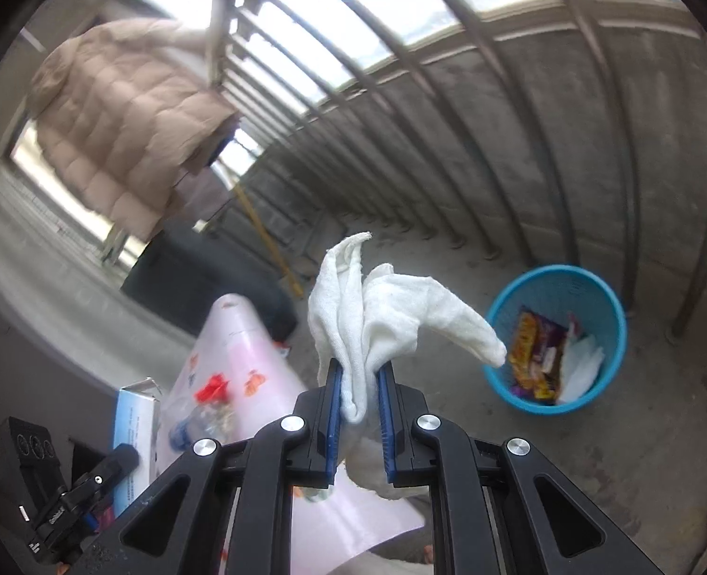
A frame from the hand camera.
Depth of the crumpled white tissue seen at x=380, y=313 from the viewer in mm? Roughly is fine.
116

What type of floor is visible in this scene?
A bare grey concrete-like floor

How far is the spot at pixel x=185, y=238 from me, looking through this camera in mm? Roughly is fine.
1129

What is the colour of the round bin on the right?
Bright blue

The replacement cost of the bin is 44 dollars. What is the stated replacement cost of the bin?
The stated replacement cost of the bin is 44 dollars.

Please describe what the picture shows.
A gripper holds a white cloth above a floor near a round bin containing wrappers, with metal railings behind and a quilted jacket hanging at the upper left.

